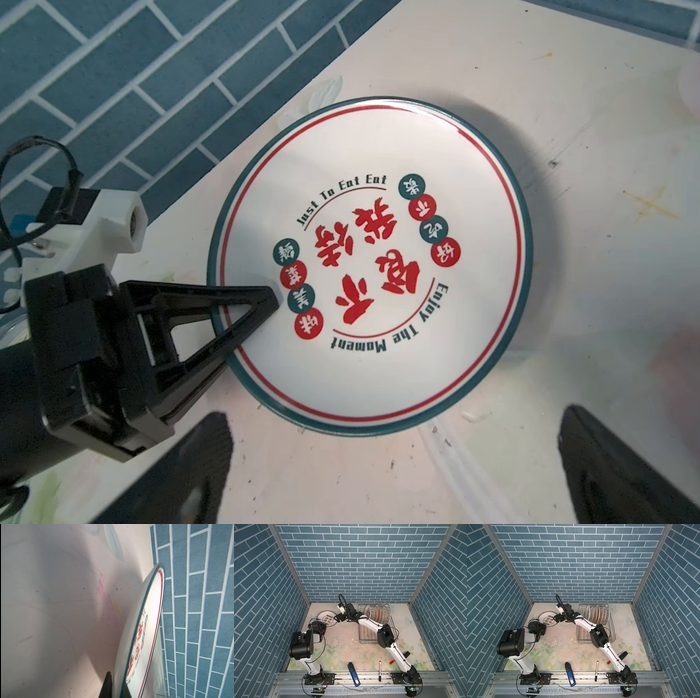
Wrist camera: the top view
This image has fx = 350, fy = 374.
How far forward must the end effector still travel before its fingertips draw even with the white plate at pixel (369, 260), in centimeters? 13.6 cm
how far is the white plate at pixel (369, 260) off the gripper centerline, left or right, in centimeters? 1.0 cm to the left
